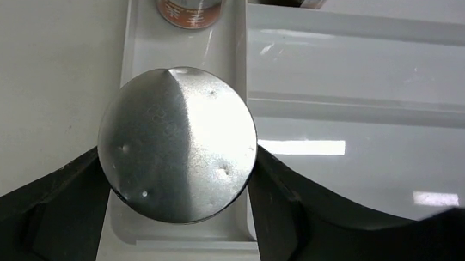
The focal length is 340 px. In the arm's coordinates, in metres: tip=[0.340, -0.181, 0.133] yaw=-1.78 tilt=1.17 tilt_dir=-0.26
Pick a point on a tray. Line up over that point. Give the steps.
Tray: at (219, 50)
Going straight down, the gripper lands at: (178, 152)
Error right in the image ≈ 0.044 m
Error up in the image ≈ 0.113 m
Image right, in the arm's axes = (cos(yaw), sin(yaw)) = (cos(-1.78), sin(-1.78)) = (-0.208, -0.978)
Image up, in the arm's axes = (-sin(yaw), cos(yaw)) = (0.978, -0.208)
Move = error right × image right + error up × image up = 0.044 × (-0.208, -0.978) + 0.113 × (0.978, -0.208) = (0.101, -0.067) m
Goal = tip + move = (0.340, -0.181) + (0.101, -0.067) = (0.441, -0.248) m
Distance to move = √(0.101² + (-0.067)²) = 0.121 m
Lined up to begin with (within 0.02 m)? 0.121 ≥ 0.02, so no
